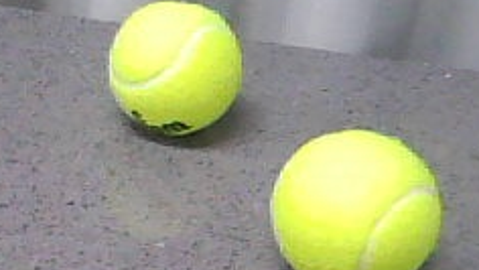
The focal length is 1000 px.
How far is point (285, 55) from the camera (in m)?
0.61
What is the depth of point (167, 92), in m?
0.48
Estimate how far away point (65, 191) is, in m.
0.46
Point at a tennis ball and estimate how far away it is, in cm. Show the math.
Pixel: (356, 197)
Opposite edges: (270, 212), (441, 212)
Size in the image = 441 - 270 = 171 px
Actual size: about 6.6 cm
Depth = focal length * actual size / size in the image = 1000 * 6.6 / 171 = 38.6 cm
